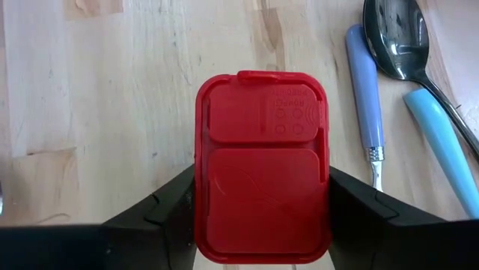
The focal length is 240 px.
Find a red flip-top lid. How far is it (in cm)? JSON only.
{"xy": [262, 154], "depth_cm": 8.1}
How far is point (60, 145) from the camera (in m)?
0.164
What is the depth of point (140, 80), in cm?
17.0
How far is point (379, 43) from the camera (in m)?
0.155
